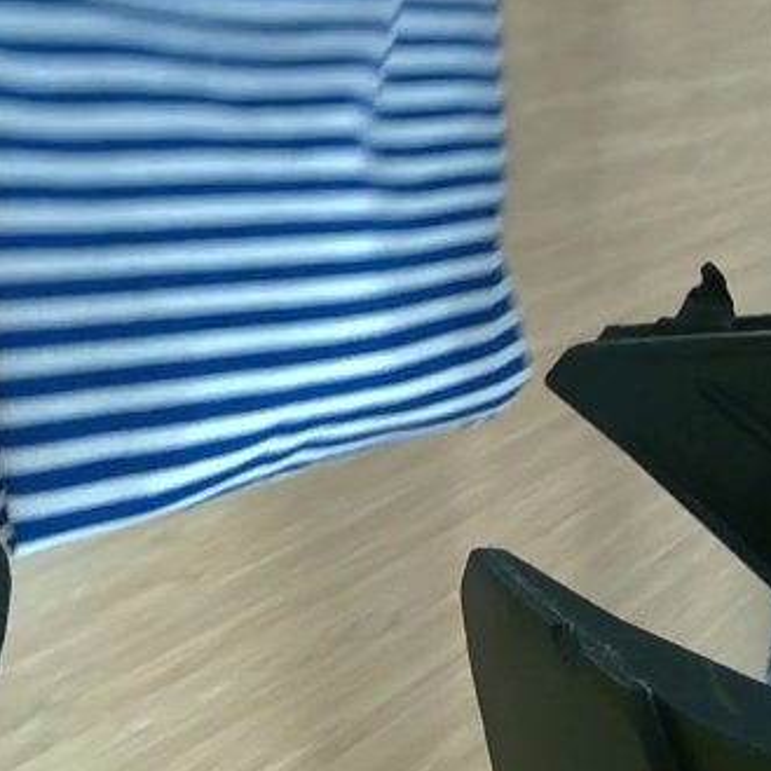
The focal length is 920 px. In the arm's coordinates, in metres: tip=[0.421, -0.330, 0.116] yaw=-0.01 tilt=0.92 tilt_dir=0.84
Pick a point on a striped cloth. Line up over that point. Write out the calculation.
Striped cloth: at (195, 113)
Where the gripper would land: (61, 483)
Offset right in the image ~ 0.042 m
Offset up in the image ~ 0.077 m
Image right, in the arm's axes = (cos(yaw), sin(yaw)) = (cos(-0.01), sin(-0.01)) = (1.000, -0.010)
Image up, in the arm's axes = (-sin(yaw), cos(yaw)) = (0.010, 1.000)
Move = offset right * image right + offset up * image up = 0.042 * (1.000, -0.010) + 0.077 * (0.010, 1.000) = (0.043, 0.077) m
Target = tip + move = (0.421, -0.330) + (0.043, 0.077) = (0.464, -0.253) m
Distance to move = sqrt(0.043**2 + 0.077**2) = 0.088 m
Already lined up (within 0.02 m)? 0.088 >= 0.02, so no
